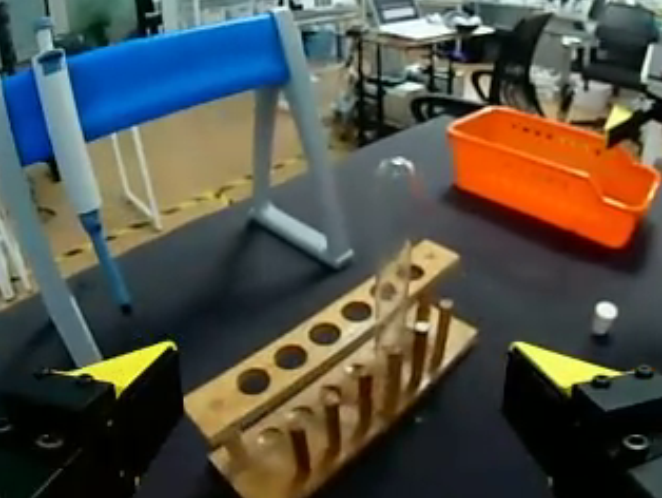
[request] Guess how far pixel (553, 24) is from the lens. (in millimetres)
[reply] ~3228 millimetres
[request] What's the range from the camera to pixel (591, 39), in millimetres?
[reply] ~1965 millimetres
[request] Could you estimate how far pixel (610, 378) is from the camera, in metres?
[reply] ~0.071 metres
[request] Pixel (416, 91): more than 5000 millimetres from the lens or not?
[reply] no
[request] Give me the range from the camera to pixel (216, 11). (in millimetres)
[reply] ~4134 millimetres
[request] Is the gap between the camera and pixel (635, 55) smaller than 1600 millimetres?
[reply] no
